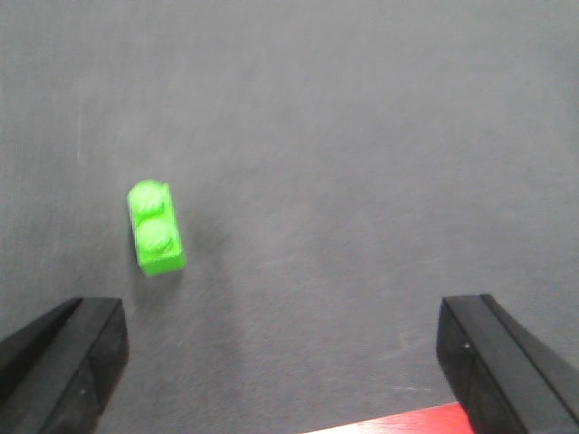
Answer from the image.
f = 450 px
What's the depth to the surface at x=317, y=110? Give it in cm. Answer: 48.2
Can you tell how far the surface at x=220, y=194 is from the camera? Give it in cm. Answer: 42.5
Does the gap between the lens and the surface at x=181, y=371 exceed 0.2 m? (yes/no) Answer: yes
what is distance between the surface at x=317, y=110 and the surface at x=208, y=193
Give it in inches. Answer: 6.0
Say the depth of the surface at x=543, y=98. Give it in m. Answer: 0.511
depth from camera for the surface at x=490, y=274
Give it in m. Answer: 0.411
